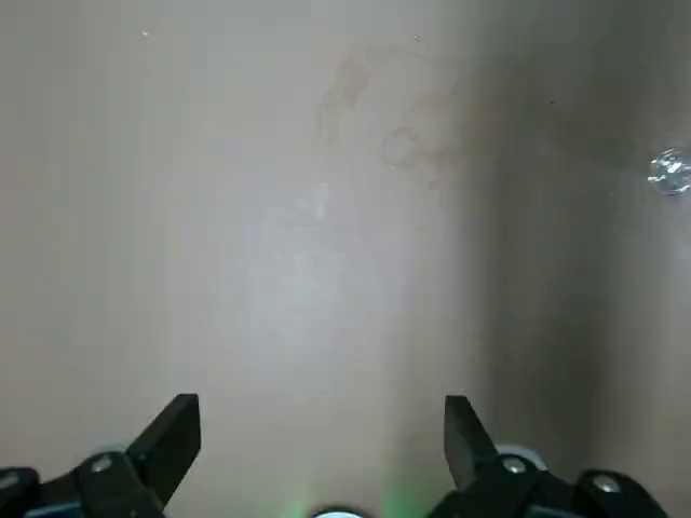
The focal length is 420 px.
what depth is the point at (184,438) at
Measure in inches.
5.1 inches
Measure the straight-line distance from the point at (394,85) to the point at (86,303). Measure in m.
0.574 metres
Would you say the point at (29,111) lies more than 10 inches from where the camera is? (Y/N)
Y
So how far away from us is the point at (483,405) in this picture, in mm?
638 millimetres
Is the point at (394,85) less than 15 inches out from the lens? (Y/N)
N
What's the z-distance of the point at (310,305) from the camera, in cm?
62.7 centimetres
